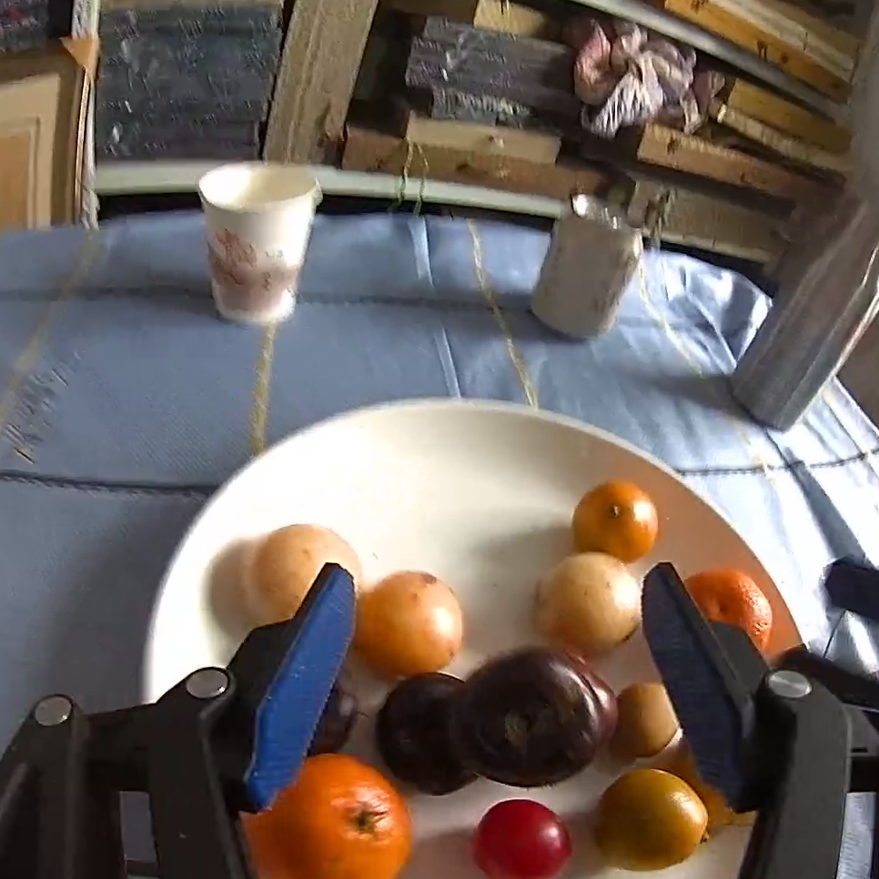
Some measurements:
From what you can see, is the silver can seen at (588, 277) too wide to fit between fingers opened to 7.9 centimetres? Write 1 for yes and 0 for no.
Answer:
0
Looking at this image, is the white paper cup seen at (256, 250) placed to the right or the left of the round white plate seen at (415, 464)?
Answer:
left
i need to know: does the silver can seen at (588, 277) go farther from the camera or closer to the camera when it's moved to the round white plate seen at (415, 464)?
Answer:
closer
Horizontal direction for moving the round white plate seen at (415, 464) to the silver can seen at (588, 277)? (left/right)
Answer:
right
Relative to the silver can seen at (588, 277), is the round white plate seen at (415, 464) up or down in the image?
Answer:
down
Judging by the image, which way, down or up, should the round white plate seen at (415, 464) go to reach the white paper cup seen at (256, 250)?
Answer:
up
